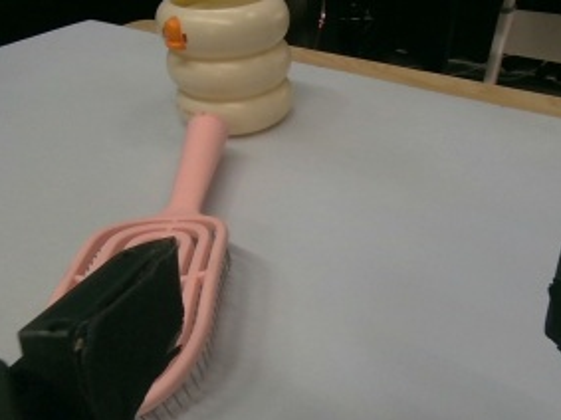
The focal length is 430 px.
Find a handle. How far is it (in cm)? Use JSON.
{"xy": [205, 139], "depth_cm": 29.8}
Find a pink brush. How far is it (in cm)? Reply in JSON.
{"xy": [199, 232], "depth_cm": 22.8}
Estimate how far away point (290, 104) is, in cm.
38.3
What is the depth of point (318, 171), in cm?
32.7
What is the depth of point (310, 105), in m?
0.41
